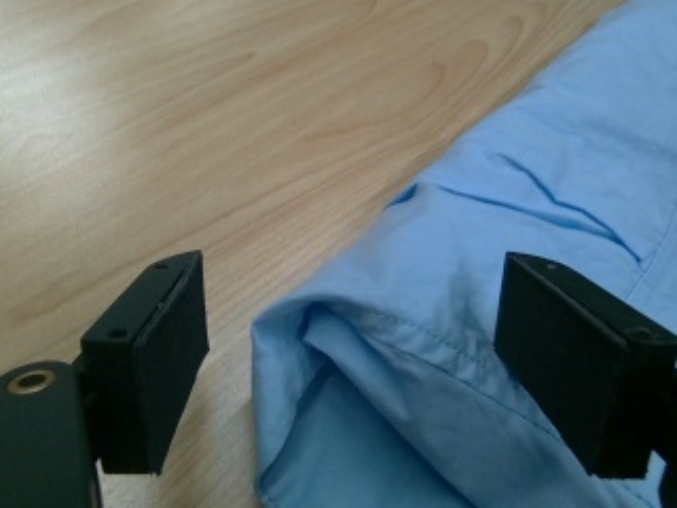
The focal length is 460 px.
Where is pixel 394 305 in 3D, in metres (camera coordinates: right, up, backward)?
(0.012, -0.011, -0.098)

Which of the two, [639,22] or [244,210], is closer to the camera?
[244,210]

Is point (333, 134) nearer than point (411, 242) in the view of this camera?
No

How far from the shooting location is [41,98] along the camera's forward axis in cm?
16.8

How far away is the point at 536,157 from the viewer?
155mm

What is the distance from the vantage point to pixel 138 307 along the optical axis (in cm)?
7.1

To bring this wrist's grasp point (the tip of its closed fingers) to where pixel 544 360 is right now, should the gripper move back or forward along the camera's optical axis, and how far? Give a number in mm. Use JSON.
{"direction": "back", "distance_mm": 36}

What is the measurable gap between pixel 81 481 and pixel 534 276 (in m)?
0.073

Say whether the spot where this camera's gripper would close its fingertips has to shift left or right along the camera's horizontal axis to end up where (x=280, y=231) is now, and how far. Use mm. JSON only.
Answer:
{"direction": "left", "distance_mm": 22}

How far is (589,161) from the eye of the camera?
6.52 inches

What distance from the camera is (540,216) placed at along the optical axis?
0.142 meters

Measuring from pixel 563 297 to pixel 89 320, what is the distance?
0.114 meters

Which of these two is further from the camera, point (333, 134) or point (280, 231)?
point (333, 134)

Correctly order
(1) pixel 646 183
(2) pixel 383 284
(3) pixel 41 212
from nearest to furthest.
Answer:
(2) pixel 383 284 < (3) pixel 41 212 < (1) pixel 646 183

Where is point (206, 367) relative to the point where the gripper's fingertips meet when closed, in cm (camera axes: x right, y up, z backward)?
(-3.8, -2.2, -0.6)

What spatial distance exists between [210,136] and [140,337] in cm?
12.3

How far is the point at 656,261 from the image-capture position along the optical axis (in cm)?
15.3

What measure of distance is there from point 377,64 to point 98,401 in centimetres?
20.4

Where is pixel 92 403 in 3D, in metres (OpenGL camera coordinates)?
(-0.035, -0.021, -0.062)

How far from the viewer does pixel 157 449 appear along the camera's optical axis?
6.9cm

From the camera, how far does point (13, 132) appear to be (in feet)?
0.510

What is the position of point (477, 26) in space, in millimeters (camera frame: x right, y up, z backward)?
(80, 131, -269)

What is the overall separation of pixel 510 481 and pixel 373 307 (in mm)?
42

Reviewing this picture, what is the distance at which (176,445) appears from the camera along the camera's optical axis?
0.352 feet

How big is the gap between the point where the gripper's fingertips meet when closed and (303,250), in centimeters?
3.9

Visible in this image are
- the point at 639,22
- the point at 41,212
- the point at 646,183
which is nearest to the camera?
the point at 41,212

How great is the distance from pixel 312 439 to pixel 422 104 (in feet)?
0.512
